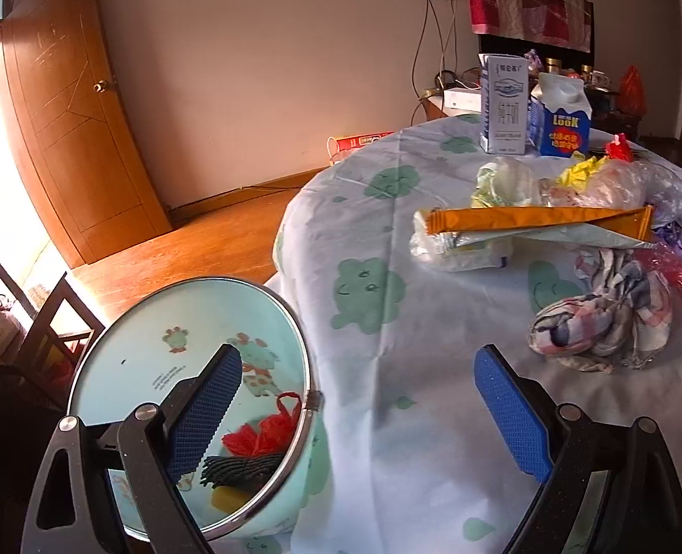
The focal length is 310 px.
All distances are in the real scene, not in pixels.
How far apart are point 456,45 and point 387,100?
0.539 m

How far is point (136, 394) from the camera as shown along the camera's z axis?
0.255 m

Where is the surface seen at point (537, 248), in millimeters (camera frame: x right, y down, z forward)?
(153, -21, 210)

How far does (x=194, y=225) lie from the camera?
1.675m

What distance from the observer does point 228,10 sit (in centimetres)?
105.7

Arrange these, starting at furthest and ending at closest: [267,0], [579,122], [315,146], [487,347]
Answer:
[315,146] > [267,0] > [579,122] > [487,347]

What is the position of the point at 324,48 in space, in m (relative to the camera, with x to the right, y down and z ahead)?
(-0.101, -1.150, 1.280)

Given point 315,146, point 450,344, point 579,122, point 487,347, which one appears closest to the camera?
point 487,347

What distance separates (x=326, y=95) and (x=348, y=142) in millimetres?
299

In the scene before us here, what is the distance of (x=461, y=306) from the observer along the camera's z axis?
0.179m

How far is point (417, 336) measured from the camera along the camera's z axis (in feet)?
0.545

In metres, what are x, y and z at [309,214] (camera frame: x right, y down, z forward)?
(-0.029, -0.057, 0.283)

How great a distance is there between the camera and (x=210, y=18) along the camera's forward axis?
1.062m

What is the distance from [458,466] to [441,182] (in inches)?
10.26

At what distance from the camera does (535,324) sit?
14.6cm

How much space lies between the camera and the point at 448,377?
0.143 metres

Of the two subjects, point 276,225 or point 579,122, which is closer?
point 579,122

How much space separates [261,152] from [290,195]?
0.300m

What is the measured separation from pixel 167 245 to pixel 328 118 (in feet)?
3.736

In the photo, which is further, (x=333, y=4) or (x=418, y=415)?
(x=333, y=4)

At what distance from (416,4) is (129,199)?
192.4cm

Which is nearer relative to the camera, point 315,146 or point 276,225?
point 276,225

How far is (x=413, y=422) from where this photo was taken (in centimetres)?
13.0
